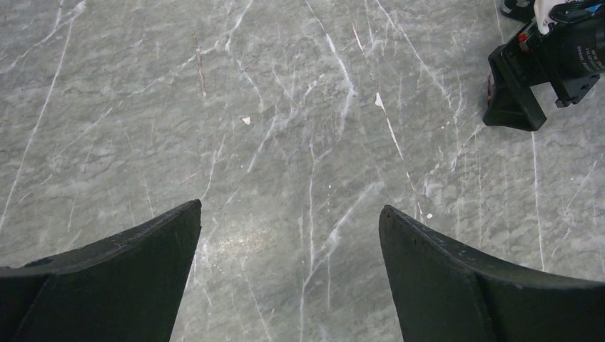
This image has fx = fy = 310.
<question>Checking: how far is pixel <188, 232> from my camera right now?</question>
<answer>13.2 centimetres or so.</answer>
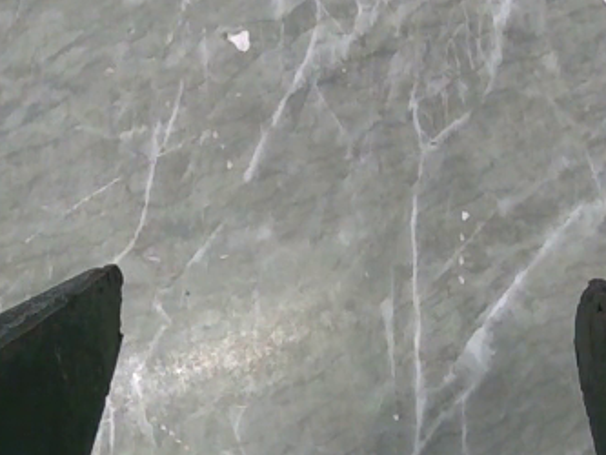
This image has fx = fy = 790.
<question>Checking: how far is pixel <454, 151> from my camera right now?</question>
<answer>36.4 centimetres or so.</answer>
